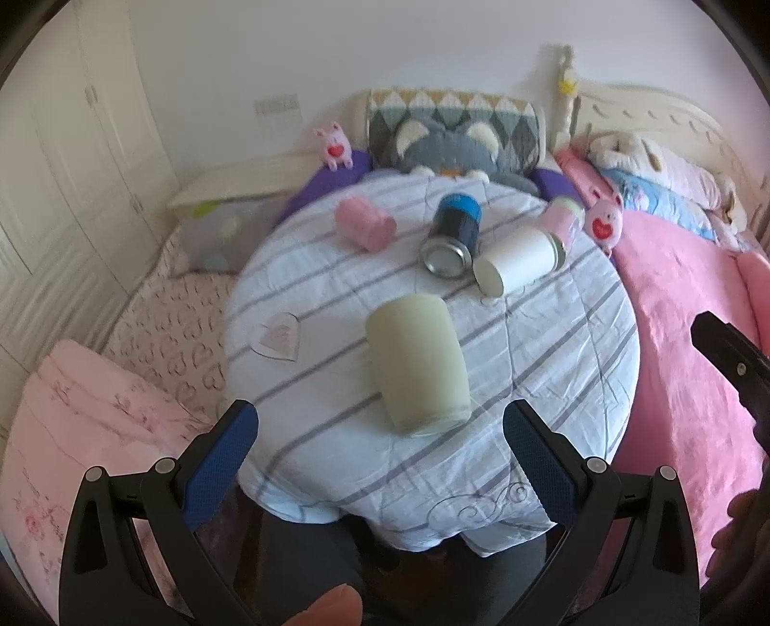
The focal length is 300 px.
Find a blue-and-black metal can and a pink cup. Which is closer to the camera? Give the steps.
Blue-and-black metal can: at (447, 253), depth ≈ 32.8 cm
Pink cup: at (359, 220), depth ≈ 37.0 cm
Comparison: 32.8 < 37.0
Answer: blue-and-black metal can
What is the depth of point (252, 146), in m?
1.346
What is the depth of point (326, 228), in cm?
44.5
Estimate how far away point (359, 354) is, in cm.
30.1
